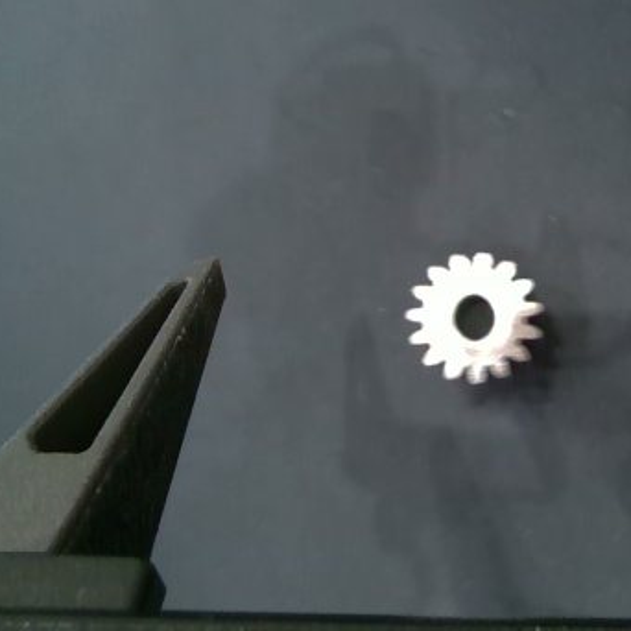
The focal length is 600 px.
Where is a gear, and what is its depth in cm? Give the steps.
Location: (480, 279)
Opposite edges: (474, 255), (474, 382)
Span in pixels = 382 − 255 = 127 px
Real span ≈ 4.2 cm
Distance from the camera = focal length × real span / span in pixels = 600 × 4.2 / 127 = 19.8 cm
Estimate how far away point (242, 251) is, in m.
0.236
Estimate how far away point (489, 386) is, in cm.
21.5
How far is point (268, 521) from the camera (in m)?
0.229
